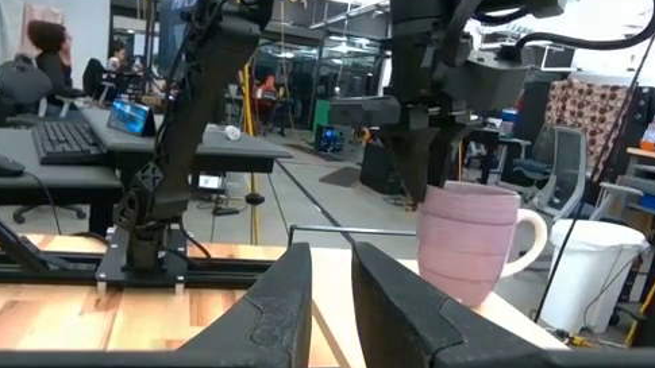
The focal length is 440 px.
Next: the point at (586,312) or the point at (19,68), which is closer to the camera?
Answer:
the point at (586,312)
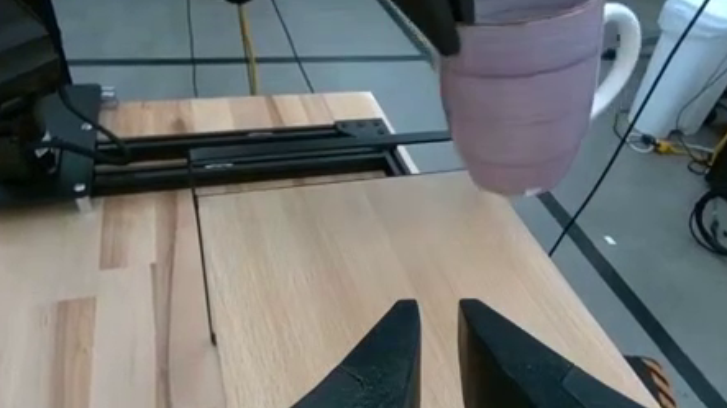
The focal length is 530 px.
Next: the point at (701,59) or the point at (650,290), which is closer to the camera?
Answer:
the point at (650,290)
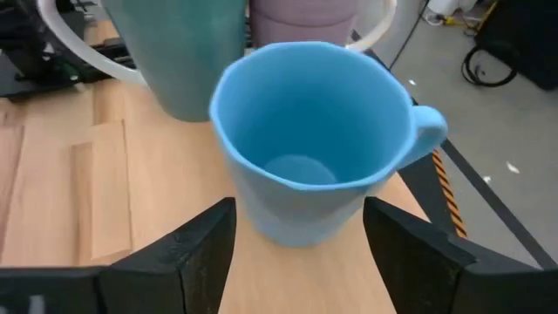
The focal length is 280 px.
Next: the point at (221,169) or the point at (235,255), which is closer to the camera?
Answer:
the point at (235,255)
